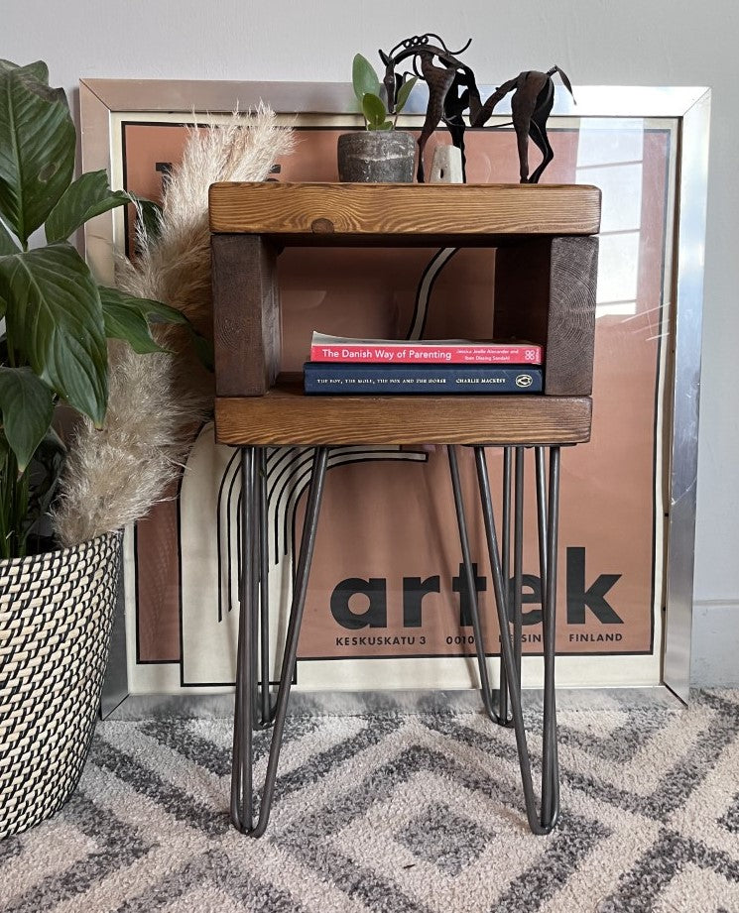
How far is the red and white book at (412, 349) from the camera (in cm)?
92.5
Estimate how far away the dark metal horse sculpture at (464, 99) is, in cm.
99.5
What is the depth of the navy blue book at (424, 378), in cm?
92.3
